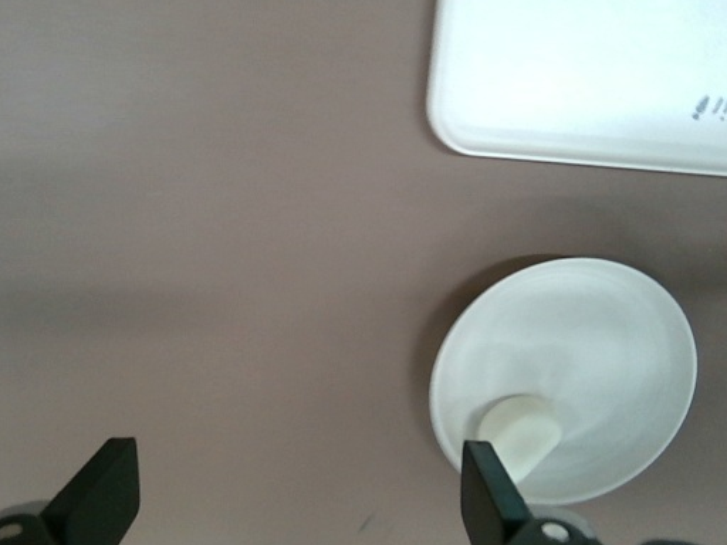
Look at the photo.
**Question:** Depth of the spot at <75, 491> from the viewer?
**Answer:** 117 millimeters, roughly.

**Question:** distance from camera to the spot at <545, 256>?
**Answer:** 413 millimeters, roughly.

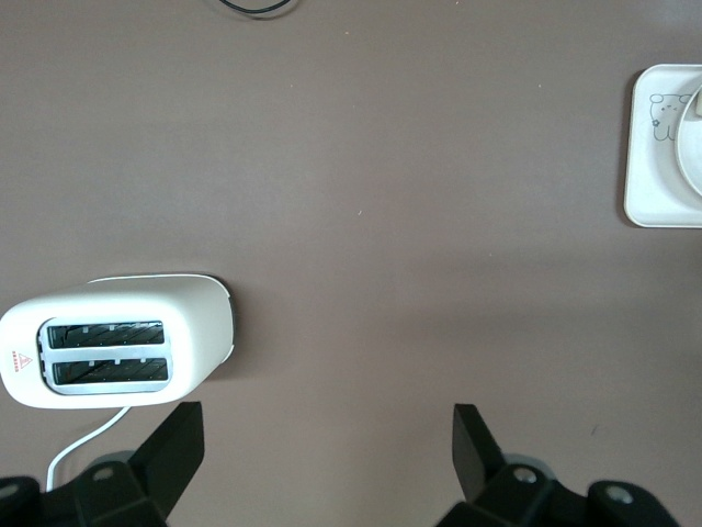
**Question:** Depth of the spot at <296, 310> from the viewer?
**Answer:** 618 millimeters, roughly.

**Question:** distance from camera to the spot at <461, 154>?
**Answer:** 596 millimeters, roughly.

